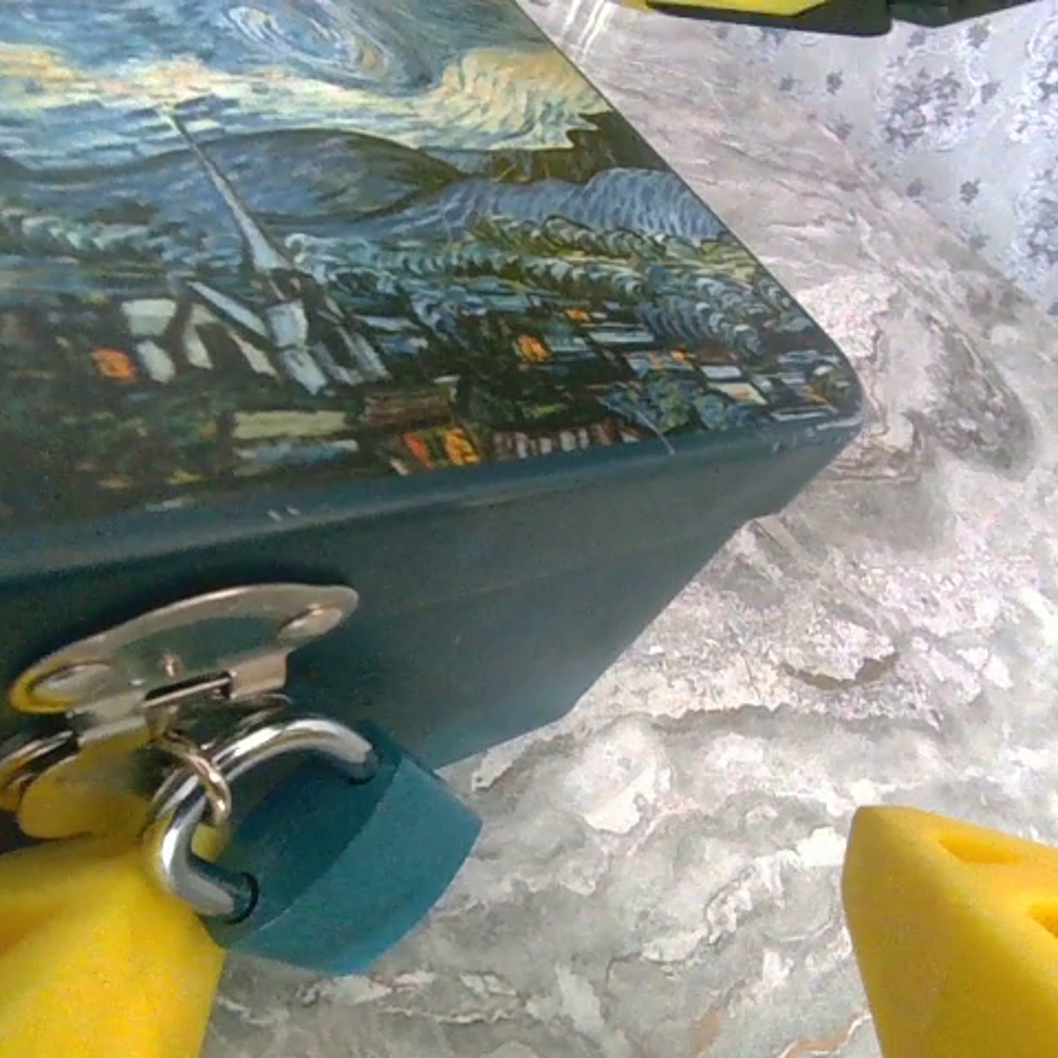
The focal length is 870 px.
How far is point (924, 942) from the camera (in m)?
0.08
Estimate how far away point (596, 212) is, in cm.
10.4
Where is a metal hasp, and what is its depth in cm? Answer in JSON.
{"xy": [111, 699], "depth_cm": 6.4}
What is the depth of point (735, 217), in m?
0.35
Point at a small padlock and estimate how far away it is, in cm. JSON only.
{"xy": [351, 847], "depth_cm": 8.1}
